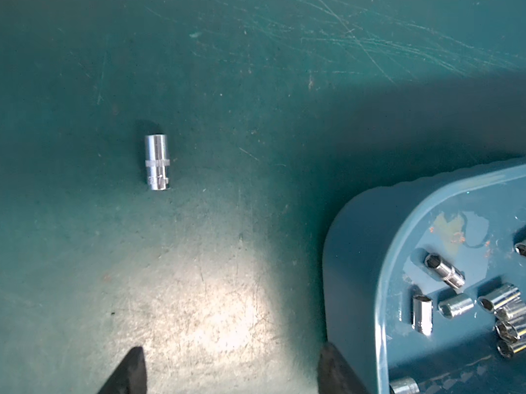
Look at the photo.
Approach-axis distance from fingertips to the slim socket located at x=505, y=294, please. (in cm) Approx. 10.4 centimetres.
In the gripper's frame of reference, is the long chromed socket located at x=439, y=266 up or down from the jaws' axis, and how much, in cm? It's 7.2 centimetres down.
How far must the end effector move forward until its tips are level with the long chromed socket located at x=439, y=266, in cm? It's 9.8 centimetres.
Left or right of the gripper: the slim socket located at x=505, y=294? Right, as far as I can tell.
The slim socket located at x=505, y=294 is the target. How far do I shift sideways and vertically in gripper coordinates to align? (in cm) Shift 19.4 centimetres right and 10.4 centimetres down.
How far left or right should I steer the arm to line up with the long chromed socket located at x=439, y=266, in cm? Maybe 13.4 centimetres right.
